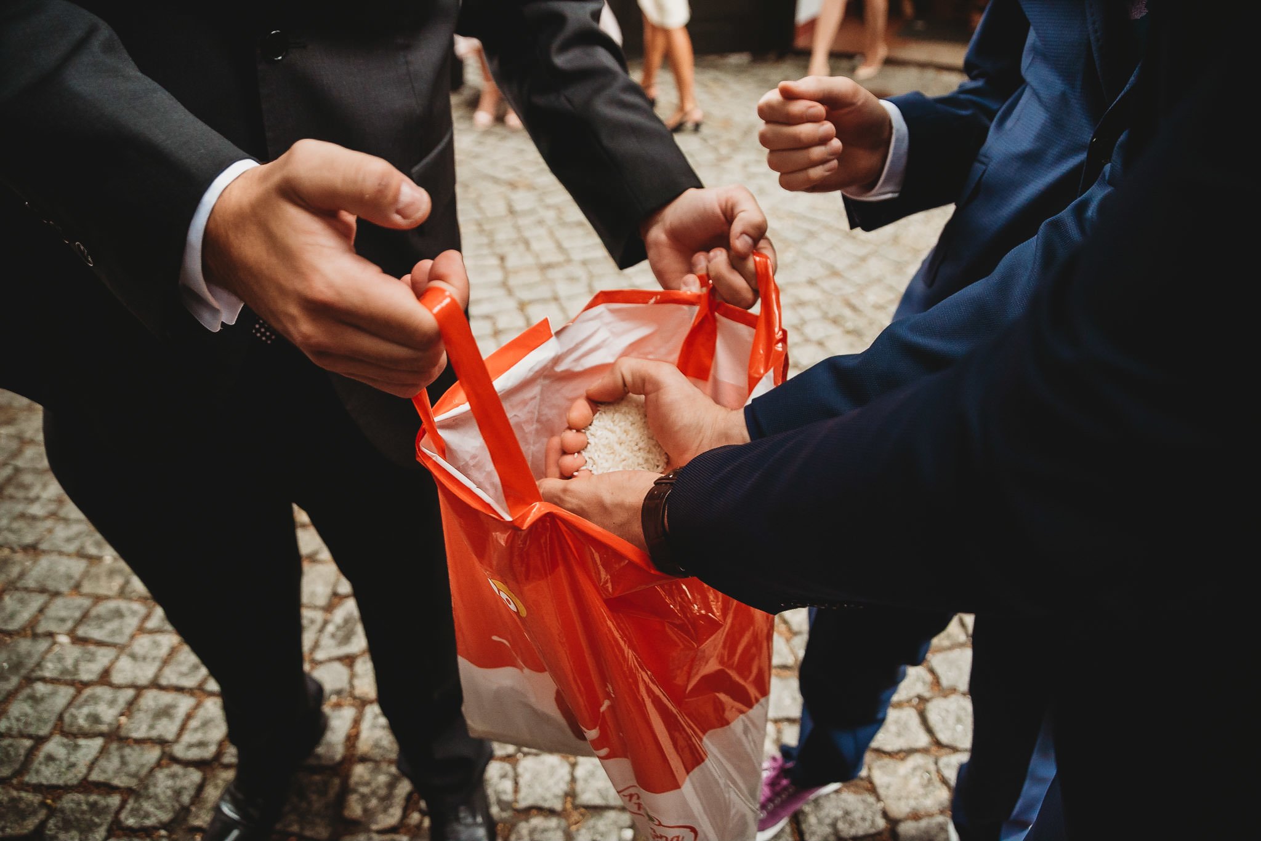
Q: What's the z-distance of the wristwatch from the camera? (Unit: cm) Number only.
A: 44.8
